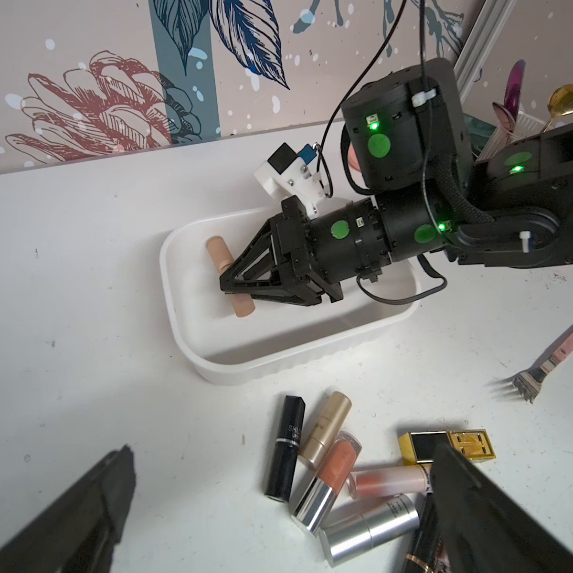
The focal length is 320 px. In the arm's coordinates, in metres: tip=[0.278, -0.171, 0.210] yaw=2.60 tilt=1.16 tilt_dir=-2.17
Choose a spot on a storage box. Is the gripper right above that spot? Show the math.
Storage box: at (241, 370)
Where the gripper would land: (247, 523)
Gap right in the picture ≈ -0.015 m
Gap up in the picture ≈ 0.100 m
Picture right, in the arm's axes = (cos(yaw), sin(yaw)) = (cos(2.60), sin(2.60)) = (-0.857, 0.516)
Picture up, in the arm's axes = (-sin(yaw), cos(yaw)) = (-0.516, -0.857)
Move = gap right × picture right + gap up × picture up = -0.015 × (-0.857, 0.516) + 0.100 × (-0.516, -0.857) = (-0.039, -0.093) m
Goal = tip + move = (0.278, -0.171) + (-0.039, -0.093) = (0.239, -0.264) m
Length of the move = √((-0.039)² + (-0.093)²) = 0.101 m
Lined up (within 0.02 m)? 0.101 ≥ 0.02, so no
